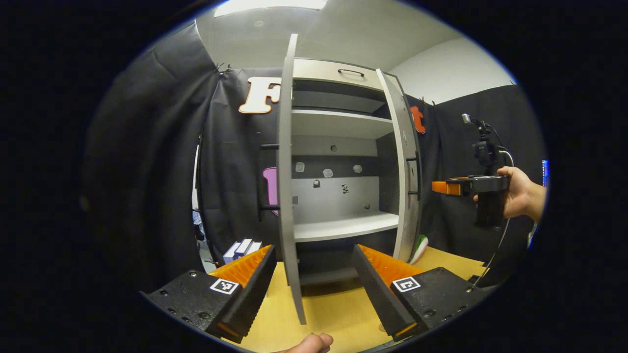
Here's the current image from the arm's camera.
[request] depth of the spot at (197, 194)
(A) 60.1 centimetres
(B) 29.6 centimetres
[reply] A
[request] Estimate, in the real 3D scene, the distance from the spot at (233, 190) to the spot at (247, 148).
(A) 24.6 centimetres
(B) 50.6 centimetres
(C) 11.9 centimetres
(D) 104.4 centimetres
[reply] A
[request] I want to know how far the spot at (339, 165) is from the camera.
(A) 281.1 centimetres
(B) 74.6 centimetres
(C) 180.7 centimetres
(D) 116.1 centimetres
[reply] B
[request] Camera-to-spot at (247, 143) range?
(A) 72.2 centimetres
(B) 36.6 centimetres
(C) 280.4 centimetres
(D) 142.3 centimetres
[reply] A
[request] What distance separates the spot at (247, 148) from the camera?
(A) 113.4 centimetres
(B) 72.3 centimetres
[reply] B
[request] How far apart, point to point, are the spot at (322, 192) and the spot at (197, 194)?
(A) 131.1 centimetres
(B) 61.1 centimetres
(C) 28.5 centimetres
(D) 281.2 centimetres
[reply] B
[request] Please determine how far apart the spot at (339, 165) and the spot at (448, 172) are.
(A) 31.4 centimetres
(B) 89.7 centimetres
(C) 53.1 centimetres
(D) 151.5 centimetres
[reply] B
